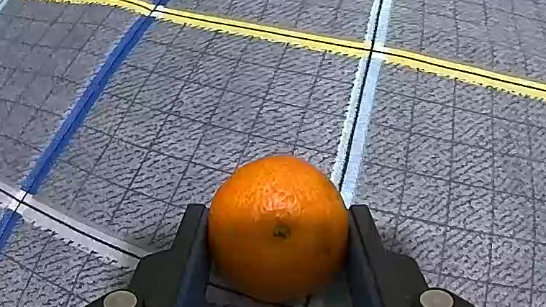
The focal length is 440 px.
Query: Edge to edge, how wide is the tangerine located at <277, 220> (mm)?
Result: 36
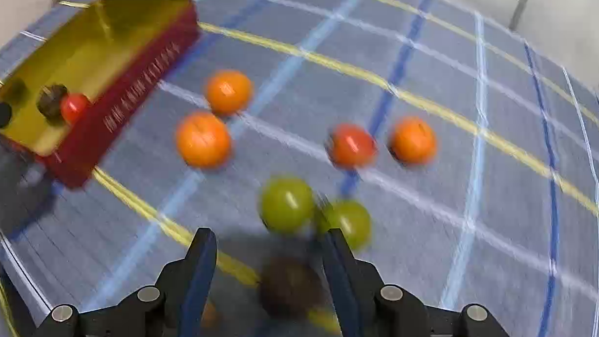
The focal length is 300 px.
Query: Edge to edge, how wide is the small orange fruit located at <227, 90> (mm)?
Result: 39
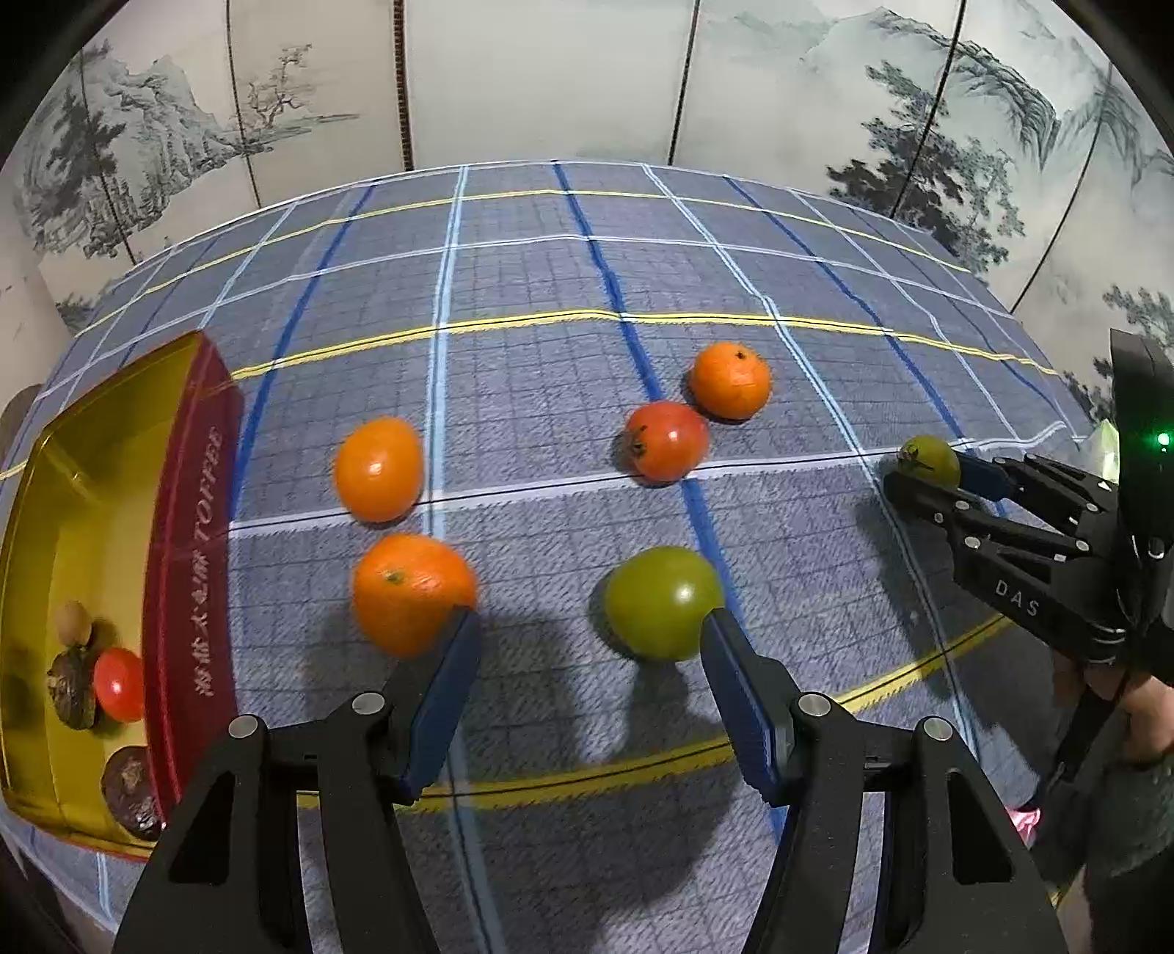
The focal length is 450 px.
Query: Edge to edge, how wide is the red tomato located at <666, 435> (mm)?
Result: 32
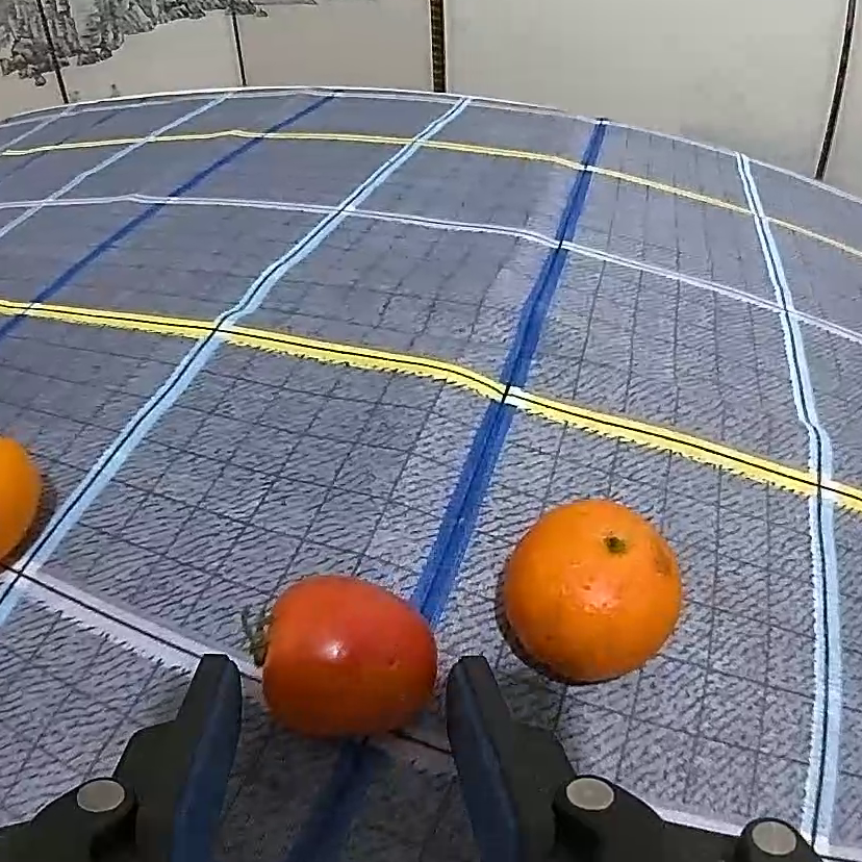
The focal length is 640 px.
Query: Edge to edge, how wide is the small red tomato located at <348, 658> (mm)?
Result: 31
